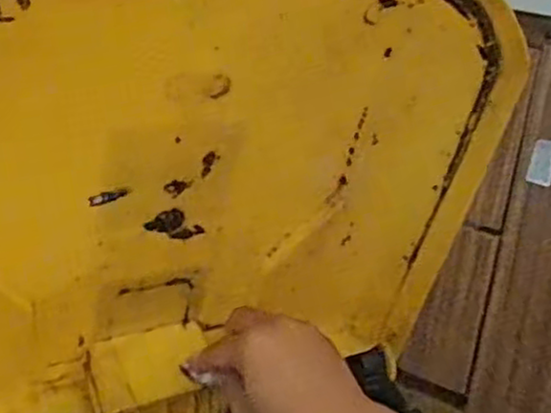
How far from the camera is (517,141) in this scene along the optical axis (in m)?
0.692

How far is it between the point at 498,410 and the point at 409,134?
414 millimetres

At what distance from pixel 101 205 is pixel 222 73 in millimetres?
111

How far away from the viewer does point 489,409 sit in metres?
0.789

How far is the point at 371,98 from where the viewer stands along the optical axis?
479 mm

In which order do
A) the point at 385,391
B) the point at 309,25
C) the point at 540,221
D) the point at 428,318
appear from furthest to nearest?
the point at 428,318 → the point at 540,221 → the point at 385,391 → the point at 309,25

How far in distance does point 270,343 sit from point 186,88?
0.523ft

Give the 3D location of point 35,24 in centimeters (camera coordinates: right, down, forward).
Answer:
(-11.6, -8.8, 34.3)

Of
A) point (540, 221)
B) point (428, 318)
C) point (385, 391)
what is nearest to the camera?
point (385, 391)

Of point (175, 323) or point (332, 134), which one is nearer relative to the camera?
point (332, 134)

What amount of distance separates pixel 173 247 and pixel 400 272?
192 mm

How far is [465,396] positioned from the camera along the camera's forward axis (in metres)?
0.800

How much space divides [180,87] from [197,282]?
0.563 feet

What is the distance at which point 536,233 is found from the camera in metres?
0.717

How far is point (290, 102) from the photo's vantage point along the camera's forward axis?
46.1 cm

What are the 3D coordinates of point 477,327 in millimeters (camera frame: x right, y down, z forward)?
(214, 125, 773)

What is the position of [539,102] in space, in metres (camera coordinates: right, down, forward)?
(0.252, -0.099, 0.670)

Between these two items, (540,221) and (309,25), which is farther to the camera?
(540,221)

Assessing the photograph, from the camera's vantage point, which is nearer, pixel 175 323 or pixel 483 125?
pixel 483 125

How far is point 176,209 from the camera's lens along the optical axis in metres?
0.475

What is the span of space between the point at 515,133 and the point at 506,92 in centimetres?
23.0

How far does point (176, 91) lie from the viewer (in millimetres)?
408

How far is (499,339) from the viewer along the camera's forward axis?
30.28 inches
